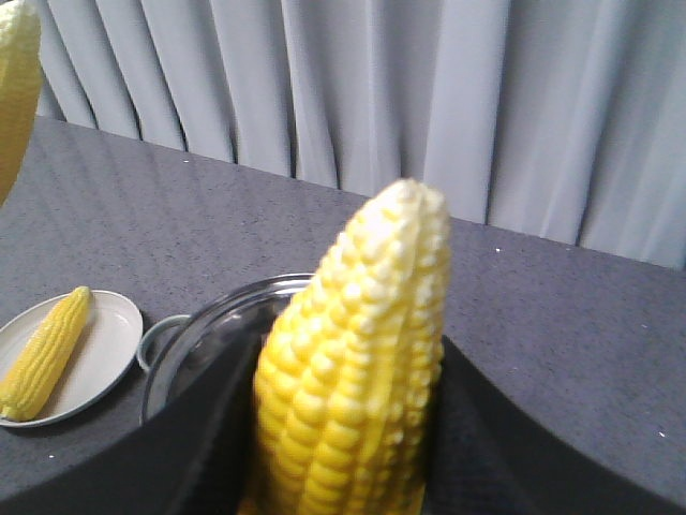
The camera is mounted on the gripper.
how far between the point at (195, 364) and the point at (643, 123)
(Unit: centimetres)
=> 57.3 centimetres
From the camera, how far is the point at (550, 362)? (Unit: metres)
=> 0.599 metres
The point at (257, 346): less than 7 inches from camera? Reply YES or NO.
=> YES
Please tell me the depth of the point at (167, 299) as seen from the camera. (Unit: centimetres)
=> 73.1 centimetres
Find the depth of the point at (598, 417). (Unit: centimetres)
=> 54.2 centimetres
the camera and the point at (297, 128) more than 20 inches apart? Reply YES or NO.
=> YES
